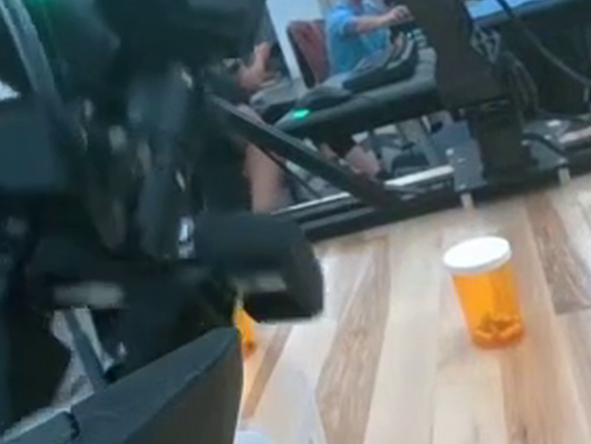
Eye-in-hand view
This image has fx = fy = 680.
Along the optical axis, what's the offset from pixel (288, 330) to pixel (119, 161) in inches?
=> -12.6 inches
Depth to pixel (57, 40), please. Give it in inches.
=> 11.7 inches
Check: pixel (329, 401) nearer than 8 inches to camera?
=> nope
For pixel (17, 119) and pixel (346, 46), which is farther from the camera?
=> pixel (346, 46)
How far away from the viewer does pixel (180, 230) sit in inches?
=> 11.8 inches
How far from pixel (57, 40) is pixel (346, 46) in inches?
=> 126.8 inches
